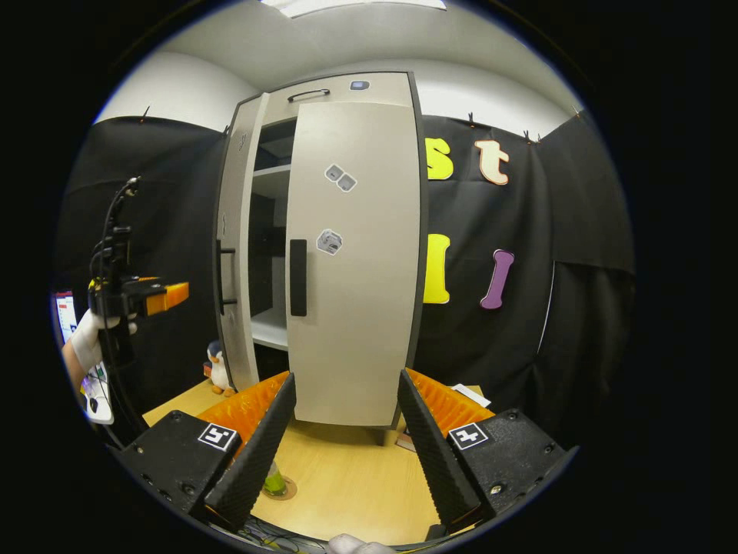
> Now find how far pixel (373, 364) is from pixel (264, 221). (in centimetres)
Just about 66.6 centimetres.
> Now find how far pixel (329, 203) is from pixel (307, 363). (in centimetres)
Just about 37.0 centimetres.
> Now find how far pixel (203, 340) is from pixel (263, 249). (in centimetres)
Just about 57.7 centimetres.
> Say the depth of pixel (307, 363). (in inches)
I'd say 17.7 inches.
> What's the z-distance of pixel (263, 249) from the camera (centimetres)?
The depth is 78.5 centimetres.
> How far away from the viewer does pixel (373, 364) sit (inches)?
18.1 inches, roughly.
